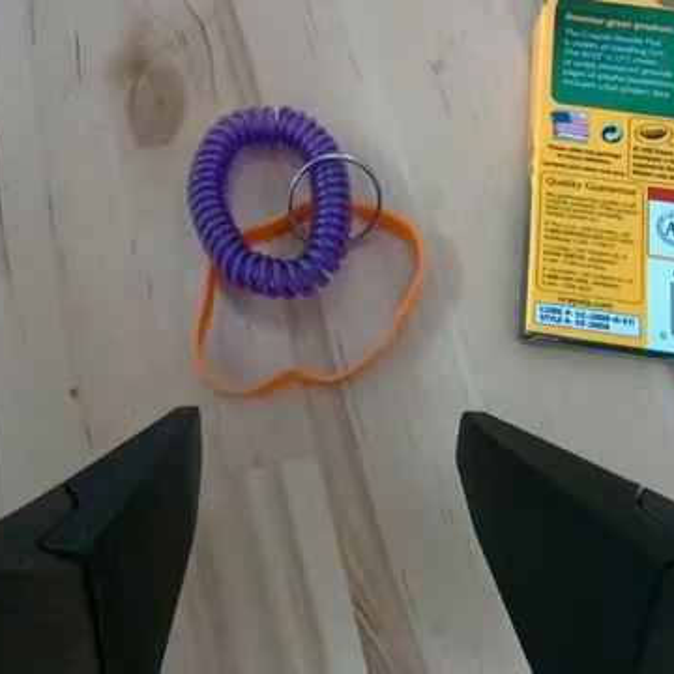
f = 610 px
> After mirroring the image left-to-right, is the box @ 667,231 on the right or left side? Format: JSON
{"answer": "left"}
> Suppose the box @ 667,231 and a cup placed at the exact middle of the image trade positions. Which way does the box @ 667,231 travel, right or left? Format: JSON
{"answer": "left"}
